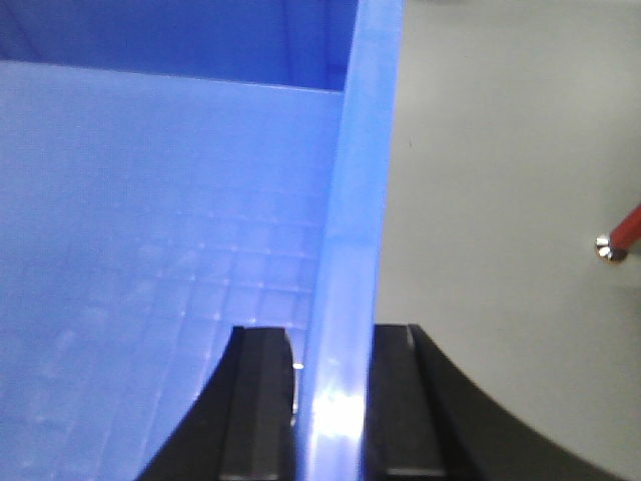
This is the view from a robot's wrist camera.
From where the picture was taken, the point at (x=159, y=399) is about 0.256 m away.
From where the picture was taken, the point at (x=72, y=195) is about 0.318 m away.
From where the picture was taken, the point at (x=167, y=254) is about 0.292 m away.
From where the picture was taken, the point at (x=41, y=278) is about 0.291 m away.
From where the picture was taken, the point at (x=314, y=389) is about 0.130 m away.
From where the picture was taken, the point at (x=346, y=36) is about 0.299 m away.
